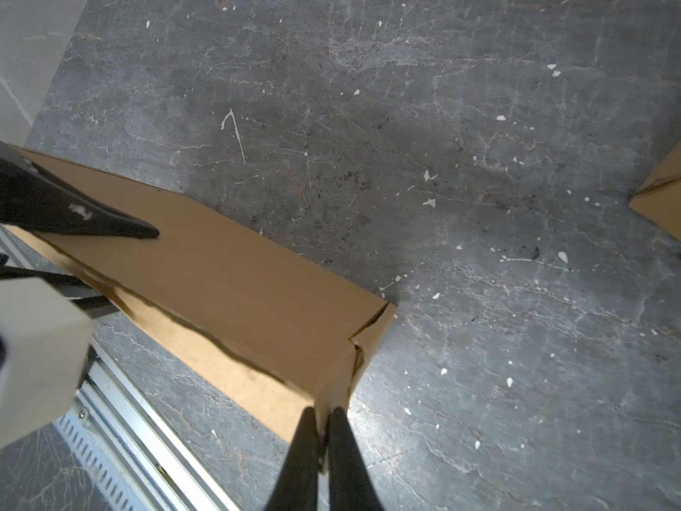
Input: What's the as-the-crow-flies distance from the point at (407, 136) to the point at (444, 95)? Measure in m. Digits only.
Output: 0.048
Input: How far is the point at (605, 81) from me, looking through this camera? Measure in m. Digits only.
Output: 0.246
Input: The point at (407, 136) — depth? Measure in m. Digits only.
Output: 0.283
